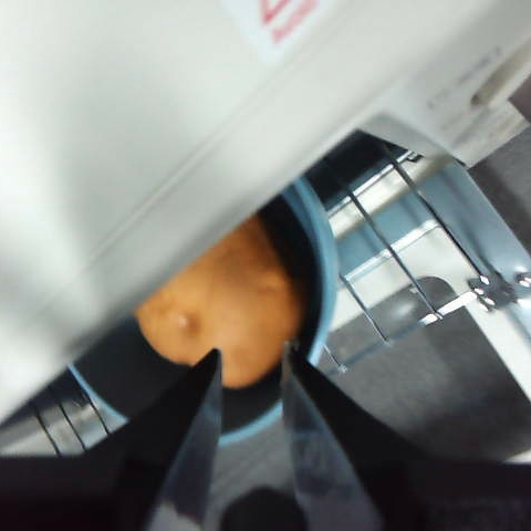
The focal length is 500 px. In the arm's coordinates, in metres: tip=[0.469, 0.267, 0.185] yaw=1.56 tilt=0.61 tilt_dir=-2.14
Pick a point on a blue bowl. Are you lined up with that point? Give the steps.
Blue bowl: pixel (324, 266)
Going straight down, the gripper lands at: (308, 338)
Error right in the image ≈ 0.005 m
Error up in the image ≈ 0.024 m
Image right, in the arm's axes = (cos(yaw), sin(yaw)) = (cos(1.56), sin(1.56)) = (0.011, 1.000)
Image up, in the arm's axes = (-sin(yaw), cos(yaw)) = (-1.000, 0.011)
Move = error right × image right + error up × image up = 0.005 × (0.011, 1.000) + 0.024 × (-1.000, 0.011) = (-0.024, 0.005) m
Goal = tip + move = (0.469, 0.267) + (-0.024, 0.005) = (0.445, 0.272) m
Length of the move = √((-0.024)² + 0.005²) = 0.025 m
Lined up (within 0.02 m)? 0.025 ≥ 0.02, so no
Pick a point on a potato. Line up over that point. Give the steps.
Potato: pixel (227, 303)
Going straight down, the gripper lands at: (308, 338)
Error right in the image ≈ -0.026 m
Error up in the image ≈ 0.011 m
Image right, in the arm's axes = (cos(yaw), sin(yaw)) = (cos(1.56), sin(1.56)) = (0.011, 1.000)
Image up, in the arm's axes = (-sin(yaw), cos(yaw)) = (-1.000, 0.011)
Move = error right × image right + error up × image up = -0.026 × (0.011, 1.000) + 0.011 × (-1.000, 0.011) = (-0.011, -0.026) m
Goal = tip + move = (0.469, 0.267) + (-0.011, -0.026) = (0.458, 0.241) m
Length of the move = √((-0.011)² + (-0.026)²) = 0.028 m
Lined up before moving (within 0.02 m)? 0.028 ≥ 0.02, so no
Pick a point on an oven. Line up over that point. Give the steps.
Oven: pixel (61, 144)
Going straight down, the gripper lands at: (308, 338)
Error right in the image ≈ -0.015 m
Error up in the image ≈ 0.051 m
Image right, in the arm's axes = (cos(yaw), sin(yaw)) = (cos(1.56), sin(1.56)) = (0.011, 1.000)
Image up, in the arm's axes = (-sin(yaw), cos(yaw)) = (-1.000, 0.011)
Move = error right × image right + error up × image up = -0.015 × (0.011, 1.000) + 0.051 × (-1.000, 0.011) = (-0.051, -0.014) m
Goal = tip + move = (0.469, 0.267) + (-0.051, -0.014) = (0.418, 0.253) m
Length of the move = √((-0.051)² + (-0.014)²) = 0.053 m
Lined up before moving (within 0.02 m)? 0.053 ≥ 0.02, so no
